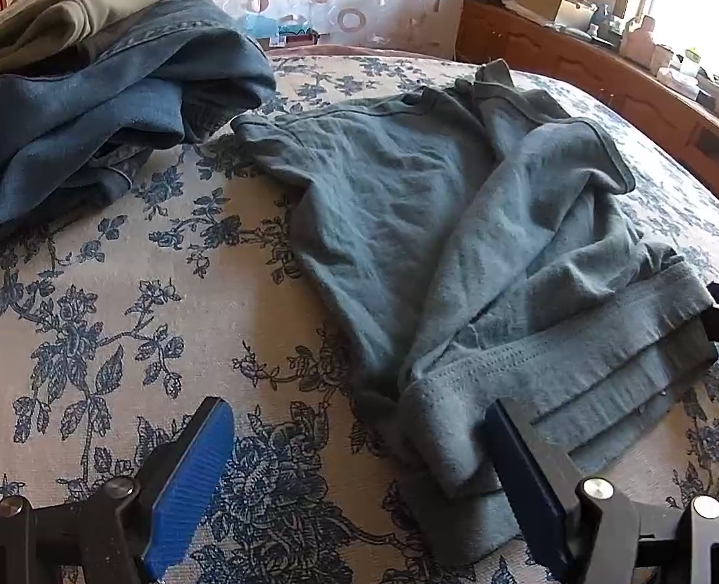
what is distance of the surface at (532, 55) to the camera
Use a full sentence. The distance from the camera to the surface at (532, 55) is 1.520 metres.
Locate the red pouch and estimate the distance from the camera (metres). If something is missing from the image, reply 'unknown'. unknown
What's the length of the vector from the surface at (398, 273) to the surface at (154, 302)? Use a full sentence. The Euclidean distance from the surface at (398, 273) to the surface at (154, 302) measures 0.096 metres.
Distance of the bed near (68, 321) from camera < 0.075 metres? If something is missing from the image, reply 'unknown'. No
